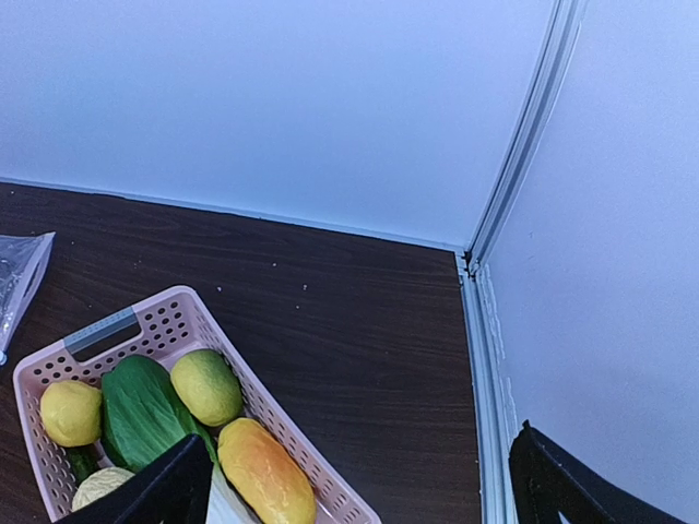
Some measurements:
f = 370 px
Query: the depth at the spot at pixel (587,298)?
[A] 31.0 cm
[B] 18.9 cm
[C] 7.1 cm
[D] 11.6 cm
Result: [A] 31.0 cm
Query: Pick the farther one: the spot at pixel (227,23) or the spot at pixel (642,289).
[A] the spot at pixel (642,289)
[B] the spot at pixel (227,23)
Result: [B] the spot at pixel (227,23)
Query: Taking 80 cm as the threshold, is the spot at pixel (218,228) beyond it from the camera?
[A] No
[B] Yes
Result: [A] No
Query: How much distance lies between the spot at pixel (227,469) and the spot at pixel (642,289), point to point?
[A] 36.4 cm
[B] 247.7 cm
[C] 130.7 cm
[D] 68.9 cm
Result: [A] 36.4 cm
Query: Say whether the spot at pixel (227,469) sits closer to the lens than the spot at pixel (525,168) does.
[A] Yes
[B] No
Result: [A] Yes
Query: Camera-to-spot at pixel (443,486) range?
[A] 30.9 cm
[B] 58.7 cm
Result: [A] 30.9 cm
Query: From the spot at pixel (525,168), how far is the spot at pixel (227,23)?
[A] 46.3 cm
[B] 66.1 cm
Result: [A] 46.3 cm
